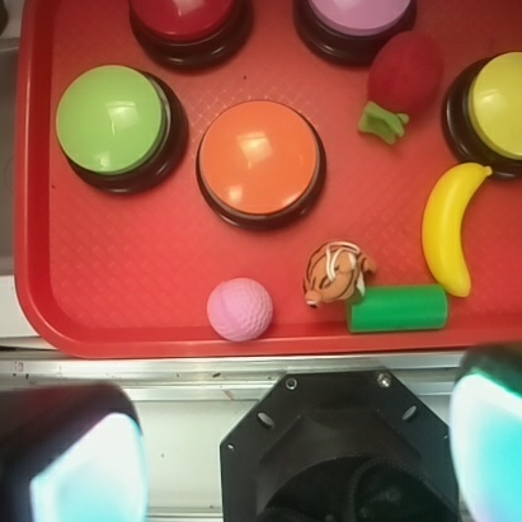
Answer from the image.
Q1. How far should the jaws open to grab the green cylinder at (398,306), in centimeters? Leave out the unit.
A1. 3.0

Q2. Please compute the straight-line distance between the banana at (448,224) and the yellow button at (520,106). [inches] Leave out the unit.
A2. 3.4

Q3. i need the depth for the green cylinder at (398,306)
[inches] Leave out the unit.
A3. 10.4

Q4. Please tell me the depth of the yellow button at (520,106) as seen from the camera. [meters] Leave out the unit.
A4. 0.256

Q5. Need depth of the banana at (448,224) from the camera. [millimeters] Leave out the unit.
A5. 270

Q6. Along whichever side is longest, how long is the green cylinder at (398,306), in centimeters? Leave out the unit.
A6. 6.2

